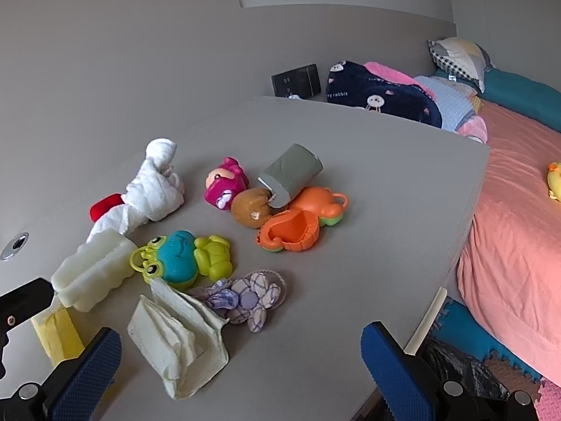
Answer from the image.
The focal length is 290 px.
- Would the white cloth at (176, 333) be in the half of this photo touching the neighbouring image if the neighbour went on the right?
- no
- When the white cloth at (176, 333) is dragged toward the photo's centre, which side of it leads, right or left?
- right
